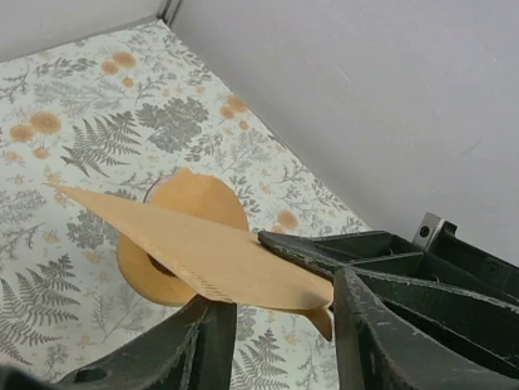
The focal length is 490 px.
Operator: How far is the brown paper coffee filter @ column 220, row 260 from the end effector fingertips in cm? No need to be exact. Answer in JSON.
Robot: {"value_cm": 2}
